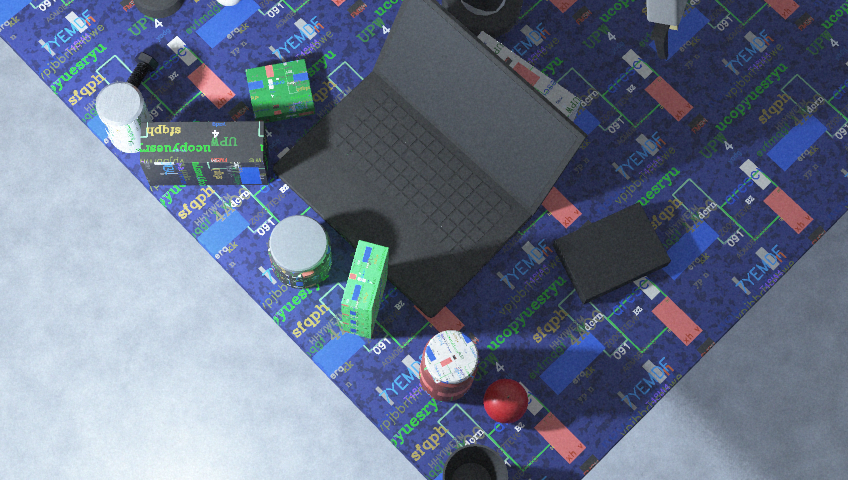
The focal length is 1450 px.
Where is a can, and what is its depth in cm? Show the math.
Position in the image: (122, 115)
Endpoints: (105, 126), (146, 107)
Apparent size = √((146 - 105)² + (126 - 107)²) = 45 px
True size ≈ 6.2 cm
Distance = focal length × true size / apparent size = 1450 × 6.2 / 45 = 199.8 cm
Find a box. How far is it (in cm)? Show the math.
Position in the image: (204, 153)
Endpoints: (140, 154), (267, 152)
Apparent size = √((267 - 140)² + (154 - 152)²) = 127 px
True size ≈ 17.6 cm
Distance = focal length × true size / apparent size = 1450 × 17.6 / 127 = 200.9 cm
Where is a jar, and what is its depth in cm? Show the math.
Position in the image: (448, 365)
Endpoints: (422, 357), (475, 374)
Apparent size = √((475 - 422)² + (374 - 357)²) = 56 px
True size ≈ 7.4 cm
Distance = focal length × true size / apparent size = 1450 × 7.4 / 56 = 191.6 cm
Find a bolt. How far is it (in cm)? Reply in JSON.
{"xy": [142, 68], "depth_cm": 214.0}
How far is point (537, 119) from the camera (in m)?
1.993
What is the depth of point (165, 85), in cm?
215.9
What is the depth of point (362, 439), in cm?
296.3
